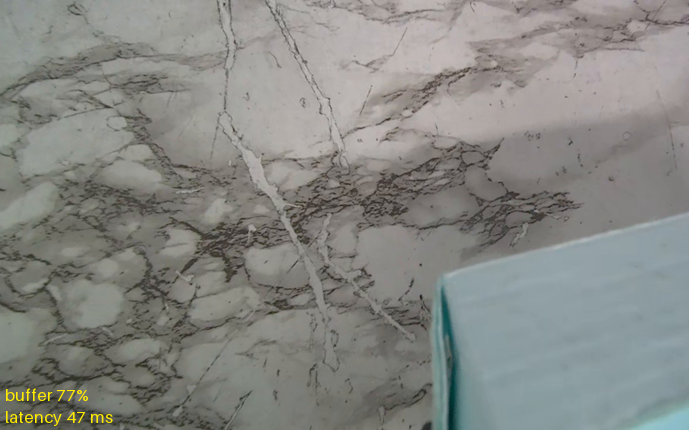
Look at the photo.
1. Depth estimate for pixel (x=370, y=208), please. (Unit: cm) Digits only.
22.3
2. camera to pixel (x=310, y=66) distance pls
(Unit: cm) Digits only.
26.6
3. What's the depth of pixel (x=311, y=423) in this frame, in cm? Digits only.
19.2
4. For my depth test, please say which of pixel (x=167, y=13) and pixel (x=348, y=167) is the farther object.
pixel (x=167, y=13)
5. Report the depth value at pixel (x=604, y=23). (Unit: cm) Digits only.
23.5
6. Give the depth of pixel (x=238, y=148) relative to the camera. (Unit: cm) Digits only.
25.4
